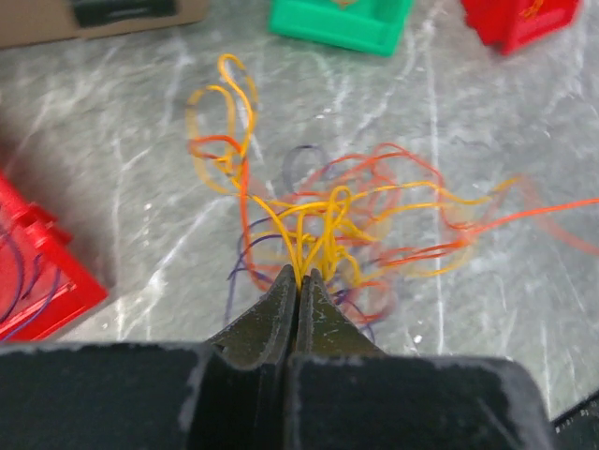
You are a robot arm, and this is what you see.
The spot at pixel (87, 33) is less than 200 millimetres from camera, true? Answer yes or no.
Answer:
No.
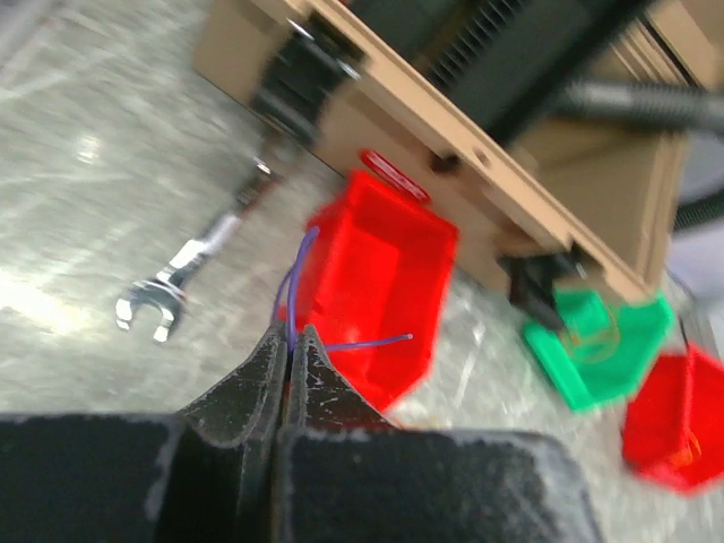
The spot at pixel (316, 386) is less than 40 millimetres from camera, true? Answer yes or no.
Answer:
No.
